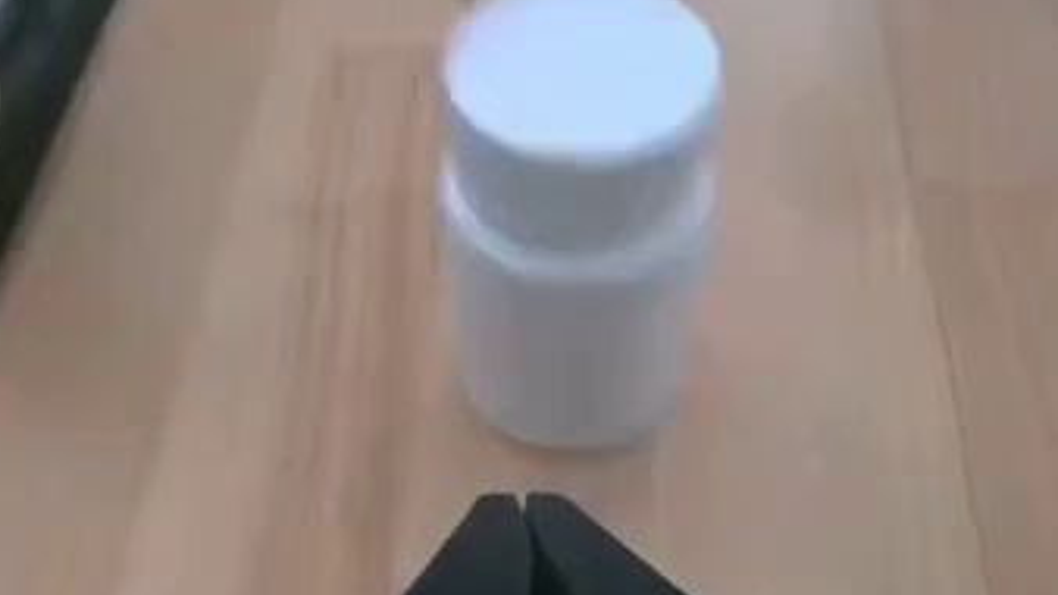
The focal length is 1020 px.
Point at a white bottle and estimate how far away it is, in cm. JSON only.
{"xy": [583, 54], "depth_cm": 12.9}
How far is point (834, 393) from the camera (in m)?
0.18
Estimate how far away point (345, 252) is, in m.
0.21
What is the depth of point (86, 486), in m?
0.18
